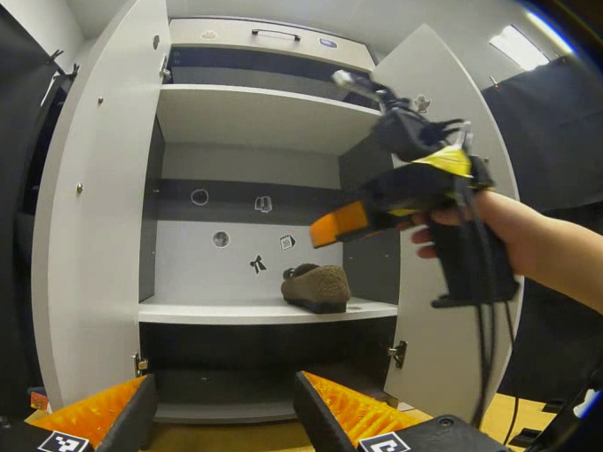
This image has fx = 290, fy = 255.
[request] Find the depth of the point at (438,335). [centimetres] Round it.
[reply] 38cm
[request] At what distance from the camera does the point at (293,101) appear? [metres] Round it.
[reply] 0.52m
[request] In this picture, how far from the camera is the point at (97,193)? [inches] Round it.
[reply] 8in
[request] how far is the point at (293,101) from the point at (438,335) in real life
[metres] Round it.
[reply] 0.54m
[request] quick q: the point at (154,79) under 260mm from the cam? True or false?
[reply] false
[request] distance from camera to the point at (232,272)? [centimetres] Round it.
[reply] 66cm
